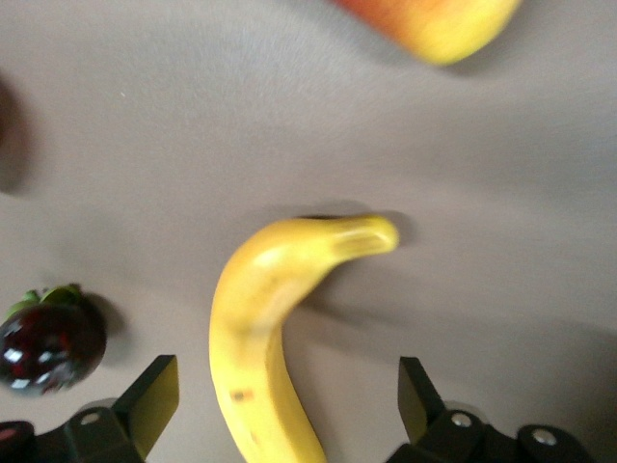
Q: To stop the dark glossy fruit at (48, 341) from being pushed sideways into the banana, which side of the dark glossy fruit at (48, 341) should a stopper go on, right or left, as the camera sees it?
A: Right
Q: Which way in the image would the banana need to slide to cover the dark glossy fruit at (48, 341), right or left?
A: Left
